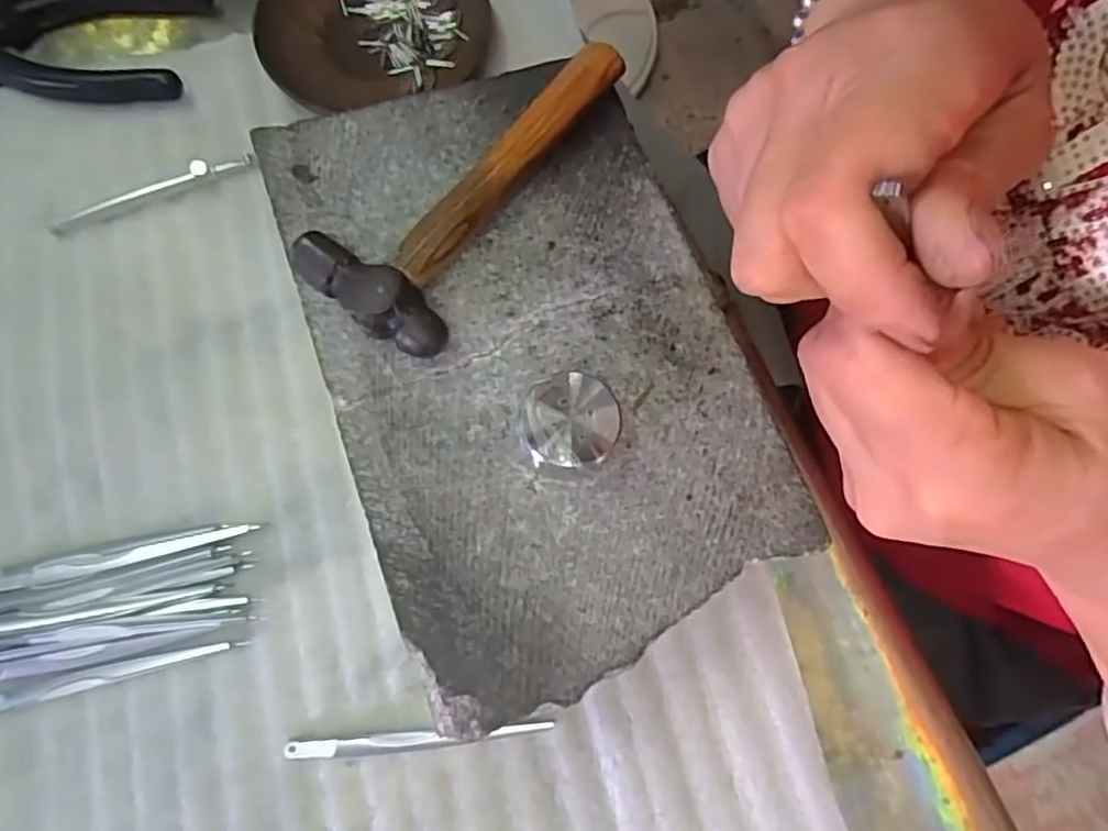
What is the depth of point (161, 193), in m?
0.34
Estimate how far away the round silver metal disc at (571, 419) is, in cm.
24.7
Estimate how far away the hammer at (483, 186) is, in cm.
27.5
